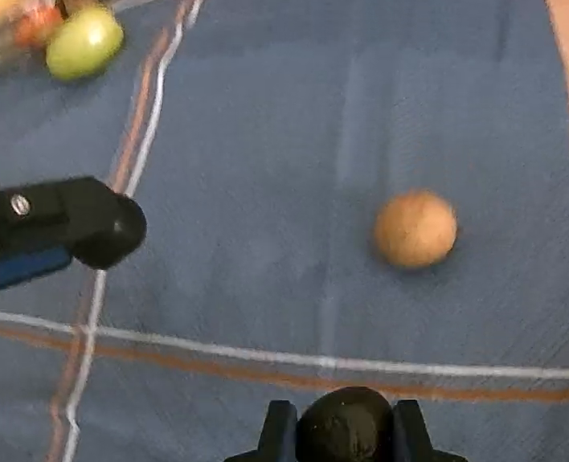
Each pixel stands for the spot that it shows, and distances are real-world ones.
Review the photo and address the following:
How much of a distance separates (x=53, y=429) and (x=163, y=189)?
11.4 centimetres

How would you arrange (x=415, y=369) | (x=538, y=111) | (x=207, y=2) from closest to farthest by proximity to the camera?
(x=415, y=369) < (x=538, y=111) < (x=207, y=2)

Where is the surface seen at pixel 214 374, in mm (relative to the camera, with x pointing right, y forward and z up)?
(-25, 169, -50)

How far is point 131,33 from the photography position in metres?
0.281

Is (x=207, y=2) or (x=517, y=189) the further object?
(x=207, y=2)

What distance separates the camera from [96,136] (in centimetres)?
24.7

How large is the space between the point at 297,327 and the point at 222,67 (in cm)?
13.8

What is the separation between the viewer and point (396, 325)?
0.511ft

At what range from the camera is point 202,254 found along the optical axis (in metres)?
0.192

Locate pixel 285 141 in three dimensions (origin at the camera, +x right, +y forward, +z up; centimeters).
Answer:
(0.0, 20.2, 3.7)

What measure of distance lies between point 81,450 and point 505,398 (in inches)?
6.26

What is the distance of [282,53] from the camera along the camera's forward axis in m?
0.225

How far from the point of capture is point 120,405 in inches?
6.88

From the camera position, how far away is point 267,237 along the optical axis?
7.32 inches

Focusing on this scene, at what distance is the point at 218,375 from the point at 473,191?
111 millimetres

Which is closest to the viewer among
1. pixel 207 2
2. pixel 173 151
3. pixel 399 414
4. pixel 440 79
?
pixel 399 414

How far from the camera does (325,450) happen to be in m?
0.108

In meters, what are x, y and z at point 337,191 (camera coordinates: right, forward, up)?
(0.020, 0.184, 0.015)

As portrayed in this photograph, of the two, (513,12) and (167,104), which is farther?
(167,104)

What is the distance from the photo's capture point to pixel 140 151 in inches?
9.05

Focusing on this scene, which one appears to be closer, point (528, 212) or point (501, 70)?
point (528, 212)

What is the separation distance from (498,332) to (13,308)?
0.709 ft

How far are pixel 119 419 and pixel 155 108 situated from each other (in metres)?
0.149
